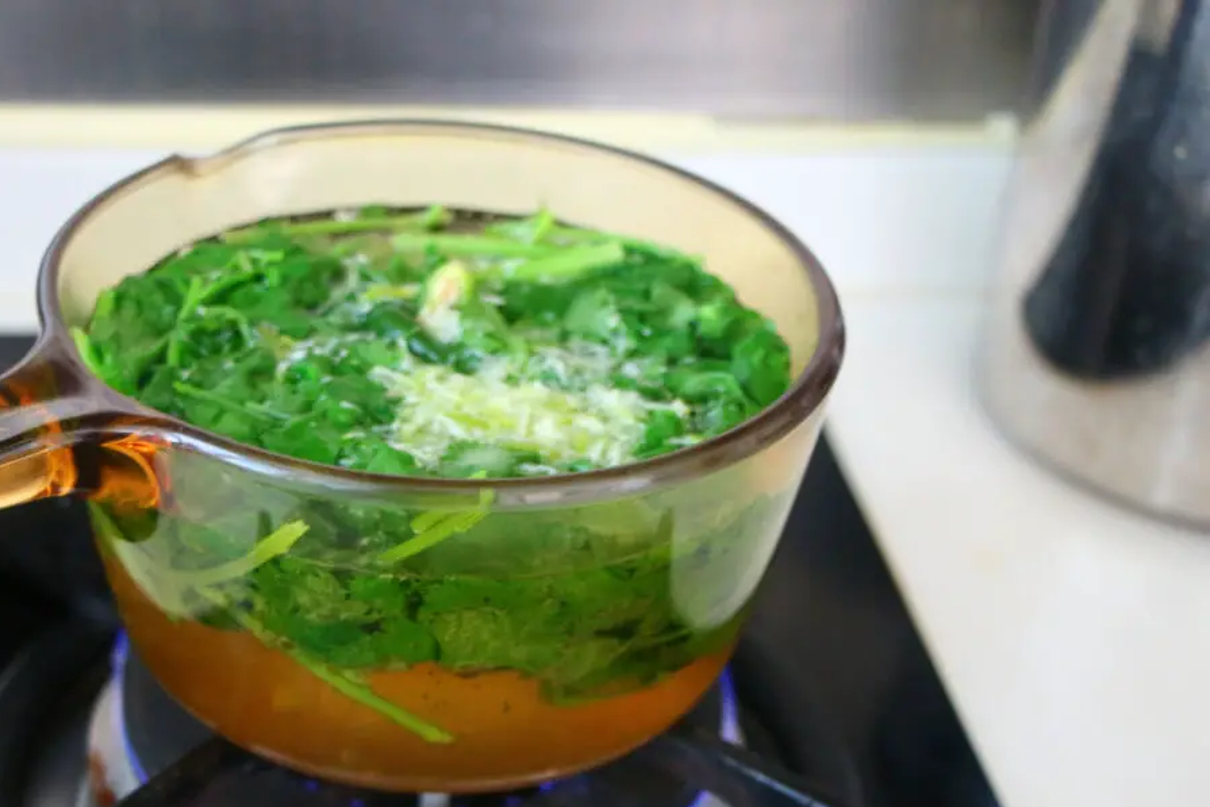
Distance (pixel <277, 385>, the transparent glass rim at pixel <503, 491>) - 9.2 cm
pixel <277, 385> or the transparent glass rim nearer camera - the transparent glass rim
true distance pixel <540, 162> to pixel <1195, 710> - 23.2 cm
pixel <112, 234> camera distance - 51.4 cm
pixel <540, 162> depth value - 57.5 cm
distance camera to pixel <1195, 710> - 57.6 cm
